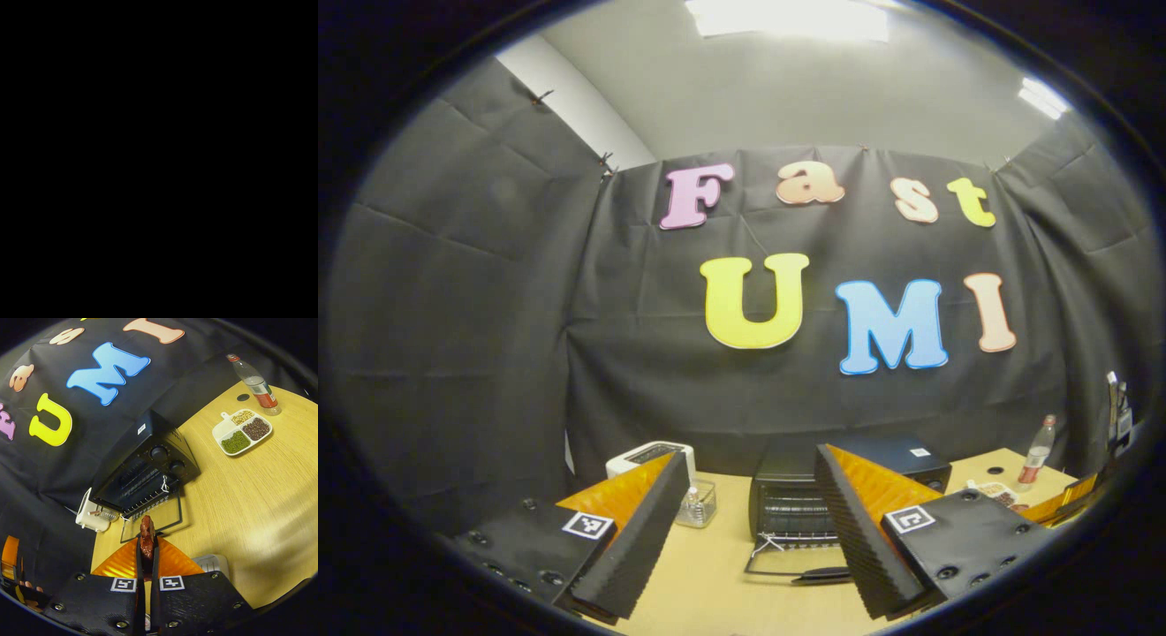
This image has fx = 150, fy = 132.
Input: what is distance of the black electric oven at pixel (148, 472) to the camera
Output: Maybe 51.3cm.
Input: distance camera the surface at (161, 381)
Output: About 47.6cm from the camera.
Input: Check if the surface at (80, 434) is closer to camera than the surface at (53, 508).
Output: Yes
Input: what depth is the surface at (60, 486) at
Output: It's about 88.2cm away.
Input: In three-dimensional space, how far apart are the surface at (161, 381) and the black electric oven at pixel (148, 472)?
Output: 45.1cm or so.
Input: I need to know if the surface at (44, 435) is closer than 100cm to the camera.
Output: Yes
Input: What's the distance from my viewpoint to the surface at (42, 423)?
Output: Maybe 53.9cm.
